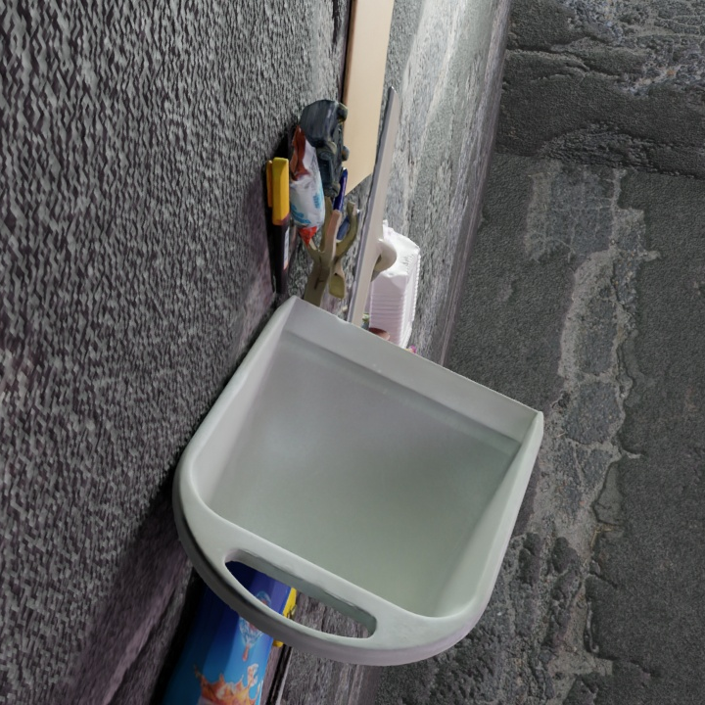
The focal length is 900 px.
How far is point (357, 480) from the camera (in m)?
0.509
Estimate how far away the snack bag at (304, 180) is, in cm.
67.1
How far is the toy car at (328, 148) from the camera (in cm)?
69.4
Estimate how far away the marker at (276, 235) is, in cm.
65.1
